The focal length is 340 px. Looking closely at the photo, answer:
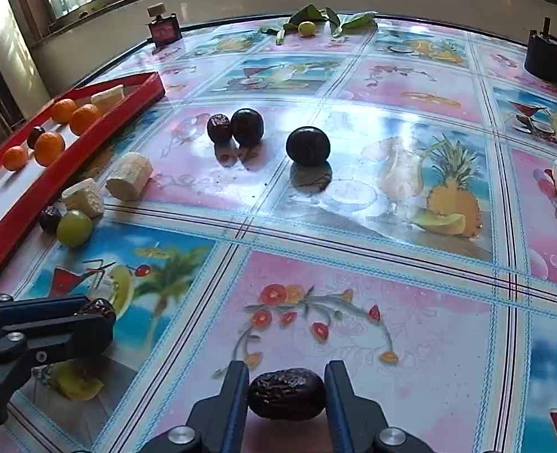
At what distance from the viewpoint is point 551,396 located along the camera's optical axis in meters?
0.097

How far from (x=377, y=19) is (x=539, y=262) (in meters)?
0.496

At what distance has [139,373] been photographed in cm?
13.5

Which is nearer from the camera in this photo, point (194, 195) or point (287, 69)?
point (194, 195)

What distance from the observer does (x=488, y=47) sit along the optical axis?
0.389 metres

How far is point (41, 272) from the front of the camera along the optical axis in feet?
0.645

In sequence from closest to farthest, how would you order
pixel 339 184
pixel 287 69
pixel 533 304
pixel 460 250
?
pixel 533 304 → pixel 460 250 → pixel 339 184 → pixel 287 69

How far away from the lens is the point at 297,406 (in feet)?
0.330

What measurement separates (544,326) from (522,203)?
8.7 centimetres

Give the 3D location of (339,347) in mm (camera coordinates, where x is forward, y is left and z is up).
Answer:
(133, -25, -49)

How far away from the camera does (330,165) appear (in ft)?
0.715

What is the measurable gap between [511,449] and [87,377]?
189 millimetres

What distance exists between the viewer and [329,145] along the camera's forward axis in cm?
21.1

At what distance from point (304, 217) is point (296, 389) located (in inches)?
4.08

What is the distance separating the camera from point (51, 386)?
5.15 inches

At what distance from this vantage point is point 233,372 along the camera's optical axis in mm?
105

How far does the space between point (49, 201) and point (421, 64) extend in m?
0.398

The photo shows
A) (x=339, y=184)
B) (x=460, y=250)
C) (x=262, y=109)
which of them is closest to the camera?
(x=460, y=250)

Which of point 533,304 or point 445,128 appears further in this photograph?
point 445,128

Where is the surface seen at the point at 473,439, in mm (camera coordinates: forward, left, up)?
(95, -74, -76)

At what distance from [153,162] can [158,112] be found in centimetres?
10.1

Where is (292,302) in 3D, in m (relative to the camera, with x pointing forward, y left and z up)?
(0.152, -0.006, -0.034)

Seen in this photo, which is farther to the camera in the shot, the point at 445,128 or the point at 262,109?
the point at 262,109
